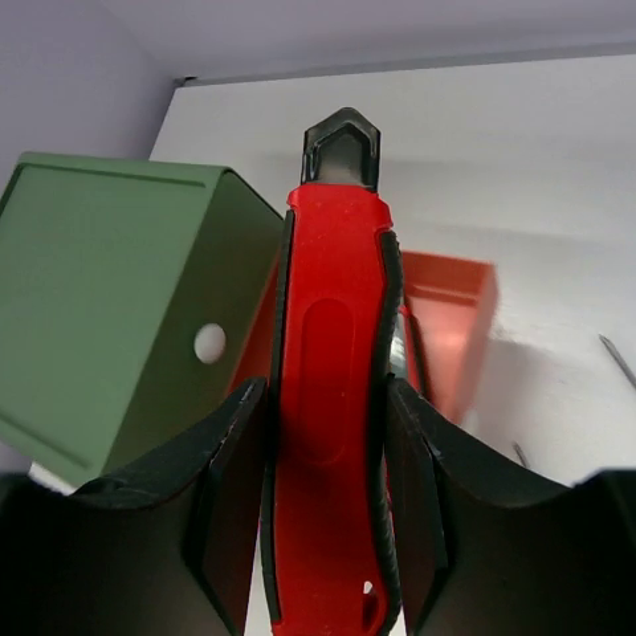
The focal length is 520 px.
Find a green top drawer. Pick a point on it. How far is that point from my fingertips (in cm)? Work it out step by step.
Where the fingertips would meet: at (324, 389), depth ≈ 14.9 cm
Green top drawer: at (106, 261), depth ≈ 30.8 cm
Ahead = object depth − fingertip depth = 30.8 − 14.9 = 15.9 cm
Right of the fingertips ≈ -12.9 cm
Down from the fingertips ≈ -5.3 cm
Total distance = √(ahead² + right² + down²) = √(15.9² + (-12.9)² + (-5.3)²) = 21.1 cm
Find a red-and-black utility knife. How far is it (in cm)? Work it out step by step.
Pixel: (326, 533)
Edge pixels: (272, 372), (388, 372)
Size in the image = 388 − 272 = 116 px
Physical size ≈ 2.9 cm
Depth = focal length × physical size ÷ size in the image = 520 × 2.9 ÷ 116 = 13.0 cm
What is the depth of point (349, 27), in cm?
53.3
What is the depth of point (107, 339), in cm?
28.7
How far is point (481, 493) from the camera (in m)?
0.065
